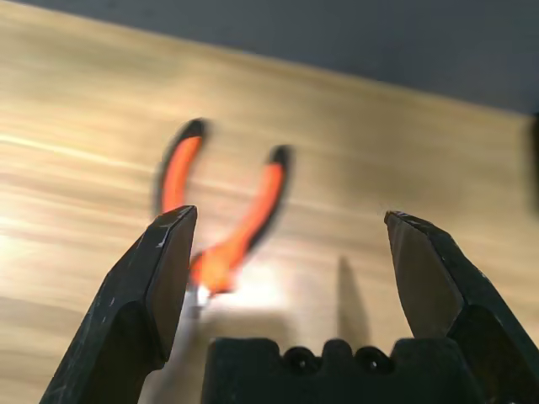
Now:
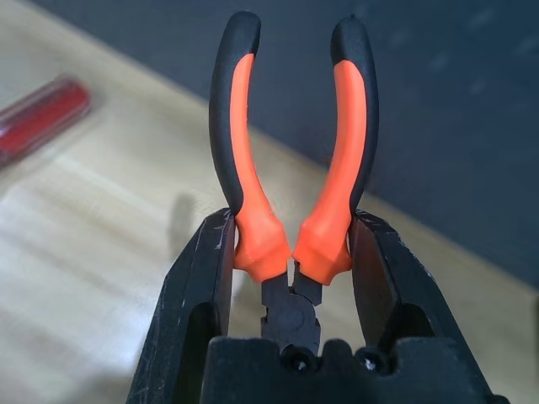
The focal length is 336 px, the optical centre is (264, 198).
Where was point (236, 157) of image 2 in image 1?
moved
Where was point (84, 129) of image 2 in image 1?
out of view
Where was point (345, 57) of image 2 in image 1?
moved
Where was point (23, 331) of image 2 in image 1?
out of view
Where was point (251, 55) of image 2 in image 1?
moved
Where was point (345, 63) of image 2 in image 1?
moved
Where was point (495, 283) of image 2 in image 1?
[449, 112]
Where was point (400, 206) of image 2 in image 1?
[321, 60]
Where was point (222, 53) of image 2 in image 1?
moved
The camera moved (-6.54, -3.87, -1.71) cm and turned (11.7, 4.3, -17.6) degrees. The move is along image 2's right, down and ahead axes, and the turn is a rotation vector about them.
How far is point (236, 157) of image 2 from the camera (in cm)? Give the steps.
In image 1: it moved, so can't triangulate
Depth: about 11.6 cm
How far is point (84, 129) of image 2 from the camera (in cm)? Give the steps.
In image 1: out of view, so can't triangulate
Depth: about 22.7 cm
